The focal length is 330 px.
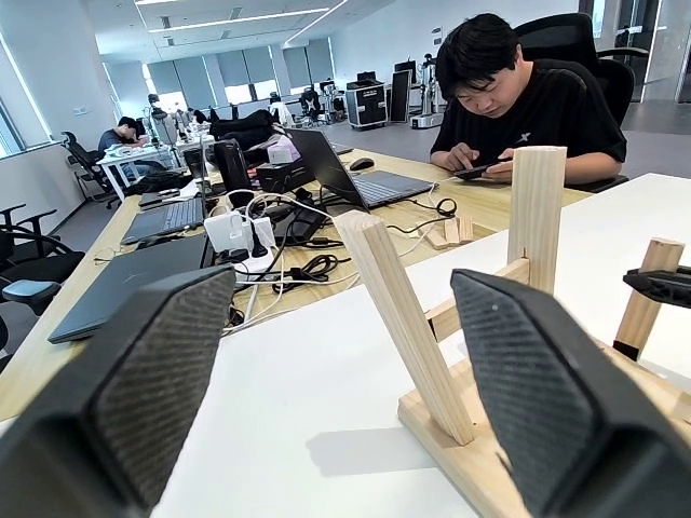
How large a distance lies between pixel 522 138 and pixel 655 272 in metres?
0.77

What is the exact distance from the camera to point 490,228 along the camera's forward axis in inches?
26.83

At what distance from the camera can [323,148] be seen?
34.05 inches

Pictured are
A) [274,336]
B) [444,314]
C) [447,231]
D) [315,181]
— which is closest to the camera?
[444,314]

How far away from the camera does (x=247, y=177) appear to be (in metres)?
1.14

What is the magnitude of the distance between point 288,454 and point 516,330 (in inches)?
12.40

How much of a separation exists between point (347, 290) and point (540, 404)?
492mm

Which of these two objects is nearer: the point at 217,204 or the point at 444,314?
the point at 444,314

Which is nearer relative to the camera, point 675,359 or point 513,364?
point 513,364

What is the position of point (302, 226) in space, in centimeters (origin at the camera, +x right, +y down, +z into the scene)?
(-10.0, -10.2, 80.1)

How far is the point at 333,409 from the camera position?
35.2 centimetres

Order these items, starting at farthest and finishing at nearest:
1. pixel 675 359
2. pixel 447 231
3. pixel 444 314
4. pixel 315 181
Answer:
pixel 315 181 > pixel 447 231 > pixel 675 359 > pixel 444 314

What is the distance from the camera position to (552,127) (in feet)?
2.85

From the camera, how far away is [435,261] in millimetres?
588

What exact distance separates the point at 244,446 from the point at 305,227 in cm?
54.1

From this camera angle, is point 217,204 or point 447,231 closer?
point 447,231

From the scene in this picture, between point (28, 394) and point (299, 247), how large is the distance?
50.4 centimetres

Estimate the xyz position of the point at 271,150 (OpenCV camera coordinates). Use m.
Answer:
(-0.268, -0.437, 1.226)

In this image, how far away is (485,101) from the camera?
86.2 centimetres

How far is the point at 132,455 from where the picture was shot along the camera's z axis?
56mm

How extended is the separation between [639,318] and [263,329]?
0.44 metres

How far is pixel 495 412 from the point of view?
7.5 centimetres

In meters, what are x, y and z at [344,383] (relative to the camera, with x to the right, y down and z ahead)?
(0.002, 0.136, 0.381)
